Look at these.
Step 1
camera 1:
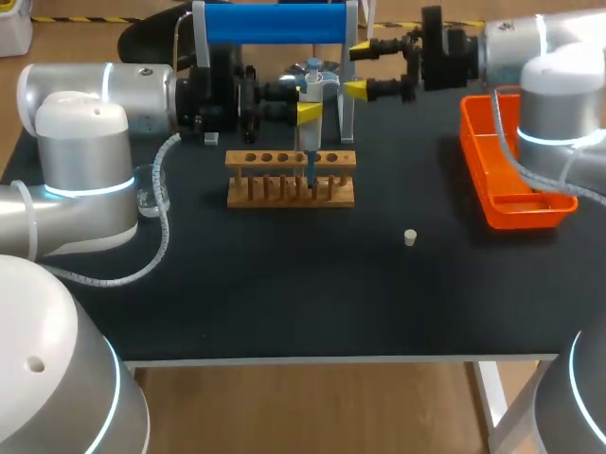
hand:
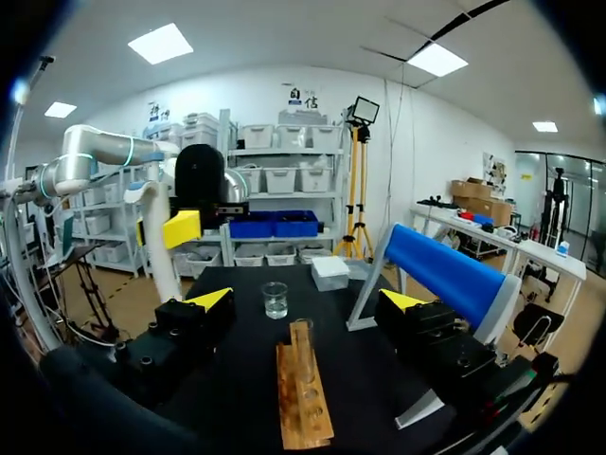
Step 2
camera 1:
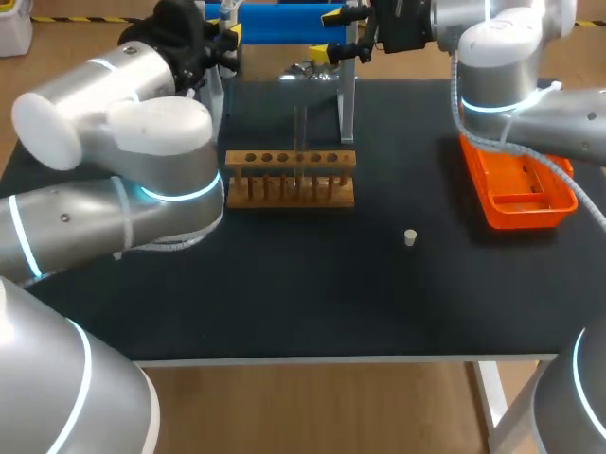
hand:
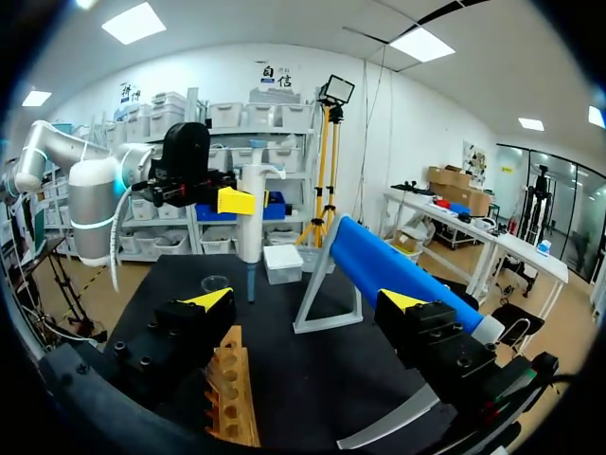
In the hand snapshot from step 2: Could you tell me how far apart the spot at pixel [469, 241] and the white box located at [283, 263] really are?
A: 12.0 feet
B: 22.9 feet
A: 12.0 feet
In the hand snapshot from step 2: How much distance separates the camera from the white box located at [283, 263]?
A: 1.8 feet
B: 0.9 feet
A: 1.8 feet
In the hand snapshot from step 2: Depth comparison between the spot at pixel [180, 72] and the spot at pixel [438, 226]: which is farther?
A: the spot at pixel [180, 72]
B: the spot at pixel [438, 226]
B: the spot at pixel [438, 226]
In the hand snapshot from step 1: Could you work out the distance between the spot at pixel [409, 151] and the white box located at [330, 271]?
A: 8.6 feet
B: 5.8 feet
A: 8.6 feet
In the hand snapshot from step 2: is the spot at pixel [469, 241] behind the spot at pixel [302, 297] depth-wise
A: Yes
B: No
A: Yes
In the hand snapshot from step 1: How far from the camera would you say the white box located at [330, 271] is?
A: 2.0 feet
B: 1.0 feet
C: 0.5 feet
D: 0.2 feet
A: 2.0 feet
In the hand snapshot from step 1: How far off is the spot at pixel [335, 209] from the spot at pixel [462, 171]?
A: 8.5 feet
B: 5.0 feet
A: 8.5 feet
